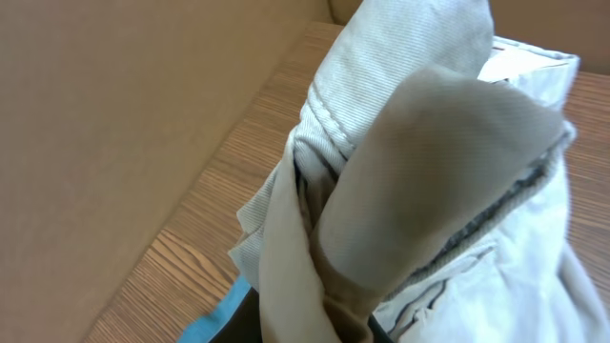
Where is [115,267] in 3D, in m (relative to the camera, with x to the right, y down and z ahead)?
(-0.221, 0.110, 0.357)

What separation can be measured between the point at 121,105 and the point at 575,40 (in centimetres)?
46.2

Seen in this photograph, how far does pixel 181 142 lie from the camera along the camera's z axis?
371 mm

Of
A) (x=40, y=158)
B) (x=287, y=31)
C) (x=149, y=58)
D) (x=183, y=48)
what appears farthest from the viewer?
(x=287, y=31)

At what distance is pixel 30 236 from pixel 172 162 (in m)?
0.147

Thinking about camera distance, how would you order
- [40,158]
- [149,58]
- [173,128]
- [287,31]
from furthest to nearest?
[287,31], [173,128], [149,58], [40,158]

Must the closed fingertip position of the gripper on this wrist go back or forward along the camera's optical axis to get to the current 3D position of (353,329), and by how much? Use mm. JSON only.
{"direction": "back", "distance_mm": 36}

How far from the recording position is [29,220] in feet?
0.873

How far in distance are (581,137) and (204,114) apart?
0.413 meters

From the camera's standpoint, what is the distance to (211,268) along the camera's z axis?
0.352 meters

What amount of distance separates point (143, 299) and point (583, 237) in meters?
0.453

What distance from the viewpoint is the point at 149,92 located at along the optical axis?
31.4 centimetres

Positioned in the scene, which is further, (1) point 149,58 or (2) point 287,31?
(2) point 287,31

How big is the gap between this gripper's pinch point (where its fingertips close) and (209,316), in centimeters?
27.5

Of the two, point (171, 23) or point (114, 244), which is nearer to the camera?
point (171, 23)

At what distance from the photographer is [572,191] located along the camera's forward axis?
289 mm

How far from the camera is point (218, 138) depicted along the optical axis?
0.419 metres

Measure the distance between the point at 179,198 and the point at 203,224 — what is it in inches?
2.02

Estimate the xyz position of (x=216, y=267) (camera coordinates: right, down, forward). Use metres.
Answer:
(-0.102, 0.108, 0.351)

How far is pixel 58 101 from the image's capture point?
0.252 meters

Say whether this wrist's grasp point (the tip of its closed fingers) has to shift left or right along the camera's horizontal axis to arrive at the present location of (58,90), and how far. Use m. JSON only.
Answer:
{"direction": "left", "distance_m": 0.201}

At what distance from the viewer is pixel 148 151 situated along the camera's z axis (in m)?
0.338

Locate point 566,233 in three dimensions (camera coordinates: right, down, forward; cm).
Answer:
(23.4, 5.5, 27.5)

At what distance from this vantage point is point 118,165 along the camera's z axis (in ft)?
1.033

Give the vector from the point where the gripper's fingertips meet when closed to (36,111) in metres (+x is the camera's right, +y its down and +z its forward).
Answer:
(-0.213, -0.082, 0.147)

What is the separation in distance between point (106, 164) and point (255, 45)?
0.237 meters

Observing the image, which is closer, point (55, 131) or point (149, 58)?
point (55, 131)
